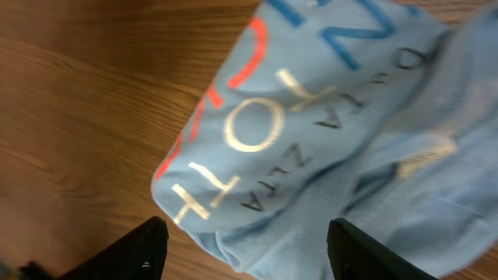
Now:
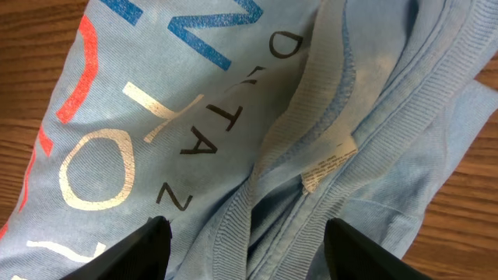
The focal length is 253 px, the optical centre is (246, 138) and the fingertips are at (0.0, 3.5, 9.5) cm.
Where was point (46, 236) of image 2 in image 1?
[203, 162]
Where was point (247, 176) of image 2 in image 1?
[356, 153]
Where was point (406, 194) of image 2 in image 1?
[492, 203]
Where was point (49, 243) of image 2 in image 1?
[202, 167]
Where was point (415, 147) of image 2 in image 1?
out of view
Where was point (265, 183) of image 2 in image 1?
[366, 163]
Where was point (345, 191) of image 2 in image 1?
[433, 185]
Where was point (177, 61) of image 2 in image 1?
[321, 59]
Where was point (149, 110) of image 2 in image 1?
[293, 90]
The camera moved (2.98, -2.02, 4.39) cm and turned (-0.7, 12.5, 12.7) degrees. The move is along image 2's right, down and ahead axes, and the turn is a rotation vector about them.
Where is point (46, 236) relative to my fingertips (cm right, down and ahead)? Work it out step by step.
Match in image 1: (203, 162)
Lens distortion: small
Corrected for the turn = (203, 162) rotated by (0.7, -12.5, -12.7) degrees = (150, 176)
Shift in x = 150 - 46 = 104 px
Pixels from centre = 150 - 246 = -96 px
Depth = (focal length · move right - pixels from centre · move ahead) / shift = (253 · 2.98 - (-96) · 4.39) / 104 = (753.94 - (-421.44)) / 104 = 1175.38 / 104 = 11.3 cm
Right of the camera ≈ -9.1 cm
Down from the camera ≈ 4.4 cm
Offset = (right, down, depth) - fingertips = (-9.1, 4.4, 11.3) - (0.0, 3.5, 9.5) = (-9.1, 0.9, 1.8) cm
Between the fingers? no
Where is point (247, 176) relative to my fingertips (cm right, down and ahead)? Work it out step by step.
Match in image 1: (356, 153)
Lens distortion: small
Corrected for the turn = (356, 153) rotated by (0.7, -12.5, -12.7) degrees = (296, 132)
Shift in x = 296 - 247 = 49 px
Pixels from centre = 296 - 246 = 50 px
Depth = (focal length · move right - pixels from centre · move ahead) / shift = (253 · 2.98 - 50 · 4.39) / 49 = (753.94 - 219.5) / 49 = 534.44 / 49 = 10.9 cm
Right of the camera = (x - centre x) · depth / focal length = (247 - 246) · 10.9 / 253 = 0.0 cm
Down from the camera = (y - centre y) · depth / focal length = (176 - 138) · 10.9 / 253 = 1.6 cm
Offset = (right, down, depth) - fingertips = (0.0, 1.6, 10.9) - (0.0, 3.5, 9.5) = (0.0, -1.9, 1.4) cm
Between the fingers? no
